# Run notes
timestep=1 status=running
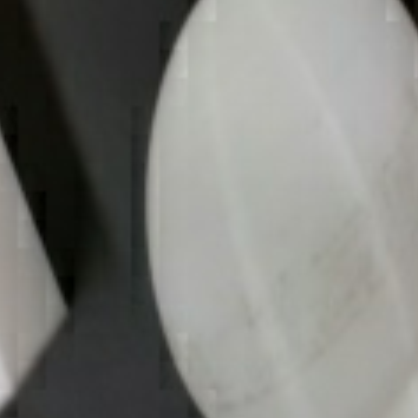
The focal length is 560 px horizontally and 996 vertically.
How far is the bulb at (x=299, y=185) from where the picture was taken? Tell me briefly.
Its depth is about 0.086 m.
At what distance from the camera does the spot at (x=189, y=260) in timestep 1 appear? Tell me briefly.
0.094 m or so.
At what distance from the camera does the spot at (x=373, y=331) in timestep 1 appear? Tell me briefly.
Around 0.088 m.
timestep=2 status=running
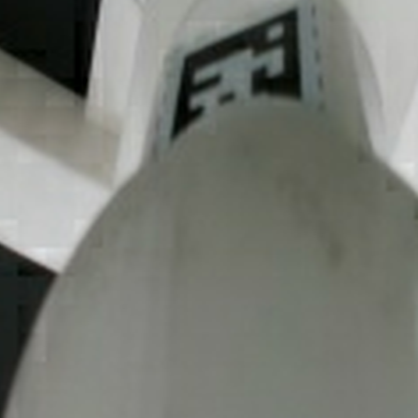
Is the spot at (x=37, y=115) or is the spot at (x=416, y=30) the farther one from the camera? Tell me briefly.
The spot at (x=37, y=115) lies farther out.
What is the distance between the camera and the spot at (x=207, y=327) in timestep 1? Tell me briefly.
Close to 0.093 m.
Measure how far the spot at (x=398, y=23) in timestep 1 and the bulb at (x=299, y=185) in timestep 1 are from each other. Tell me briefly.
approx 0.025 m
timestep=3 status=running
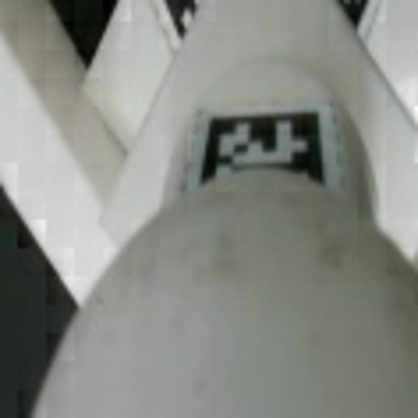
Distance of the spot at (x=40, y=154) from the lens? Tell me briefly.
The camera is 0.161 m from the spot at (x=40, y=154).
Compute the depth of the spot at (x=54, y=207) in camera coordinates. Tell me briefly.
Approximately 0.165 m.
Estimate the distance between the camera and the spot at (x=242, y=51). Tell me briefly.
That's 0.149 m.
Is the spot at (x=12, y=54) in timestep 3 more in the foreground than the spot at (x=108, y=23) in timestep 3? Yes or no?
yes
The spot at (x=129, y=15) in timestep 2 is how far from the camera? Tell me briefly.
Around 0.165 m.
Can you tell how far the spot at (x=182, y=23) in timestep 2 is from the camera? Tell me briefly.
0.116 m.
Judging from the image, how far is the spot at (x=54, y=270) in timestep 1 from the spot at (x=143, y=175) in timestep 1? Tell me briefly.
Roughly 0.031 m in a straight line.
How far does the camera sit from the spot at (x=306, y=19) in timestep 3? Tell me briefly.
It's about 0.146 m away.
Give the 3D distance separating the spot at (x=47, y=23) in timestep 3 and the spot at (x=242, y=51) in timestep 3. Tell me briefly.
Close to 0.066 m.
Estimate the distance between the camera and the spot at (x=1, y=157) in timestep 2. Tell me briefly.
Depth: 0.159 m.
